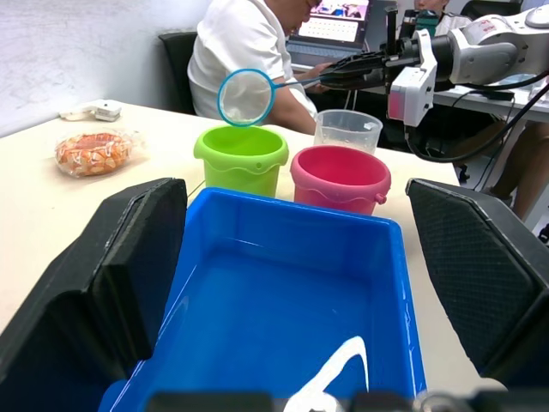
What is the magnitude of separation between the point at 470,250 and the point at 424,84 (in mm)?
262

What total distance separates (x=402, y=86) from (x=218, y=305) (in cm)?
24.3

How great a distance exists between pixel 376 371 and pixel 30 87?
735 mm

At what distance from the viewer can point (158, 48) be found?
0.88 m

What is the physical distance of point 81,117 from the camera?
0.67 m

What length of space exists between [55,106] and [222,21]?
0.43 m

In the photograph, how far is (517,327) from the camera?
58 millimetres

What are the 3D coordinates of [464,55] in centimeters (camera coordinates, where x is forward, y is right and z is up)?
(31.3, 18.4, 14.3)

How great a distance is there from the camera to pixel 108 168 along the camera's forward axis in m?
0.48

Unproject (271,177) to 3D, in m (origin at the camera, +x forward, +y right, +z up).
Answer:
(0.380, 0.000, 0.032)

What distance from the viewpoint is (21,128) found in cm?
61.3

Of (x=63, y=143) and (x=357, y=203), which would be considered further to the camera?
(x=63, y=143)

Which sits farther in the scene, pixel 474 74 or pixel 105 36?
pixel 105 36

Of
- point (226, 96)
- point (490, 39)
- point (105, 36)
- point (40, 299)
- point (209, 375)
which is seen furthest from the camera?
point (105, 36)

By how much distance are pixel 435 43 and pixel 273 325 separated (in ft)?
1.01

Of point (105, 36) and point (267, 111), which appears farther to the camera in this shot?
point (105, 36)

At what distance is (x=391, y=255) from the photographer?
0.25 m

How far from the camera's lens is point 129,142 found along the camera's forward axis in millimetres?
498

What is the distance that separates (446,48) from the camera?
1.061 feet

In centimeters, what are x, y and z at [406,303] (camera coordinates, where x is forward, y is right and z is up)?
(20.7, 8.4, -6.1)

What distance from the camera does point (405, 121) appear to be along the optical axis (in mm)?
302

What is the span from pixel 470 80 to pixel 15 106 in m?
0.72

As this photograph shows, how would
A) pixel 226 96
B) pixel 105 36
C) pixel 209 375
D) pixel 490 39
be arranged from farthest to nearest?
pixel 105 36 > pixel 226 96 > pixel 490 39 > pixel 209 375
